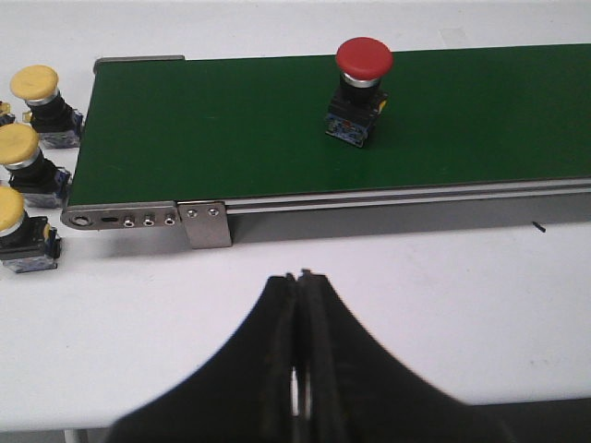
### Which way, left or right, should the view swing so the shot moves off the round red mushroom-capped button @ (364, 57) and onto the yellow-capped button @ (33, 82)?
Left.

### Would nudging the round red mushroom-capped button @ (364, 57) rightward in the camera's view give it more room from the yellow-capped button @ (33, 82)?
Yes.

